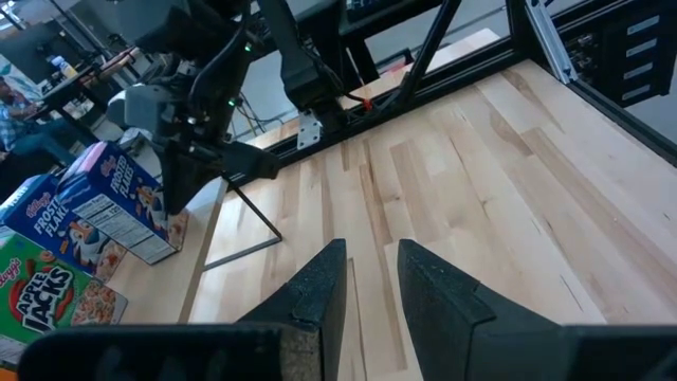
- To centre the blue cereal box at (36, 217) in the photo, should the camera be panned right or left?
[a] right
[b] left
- b
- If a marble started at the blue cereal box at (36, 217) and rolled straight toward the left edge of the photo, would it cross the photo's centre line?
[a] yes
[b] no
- b
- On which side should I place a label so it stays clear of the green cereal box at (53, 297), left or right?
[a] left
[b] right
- b
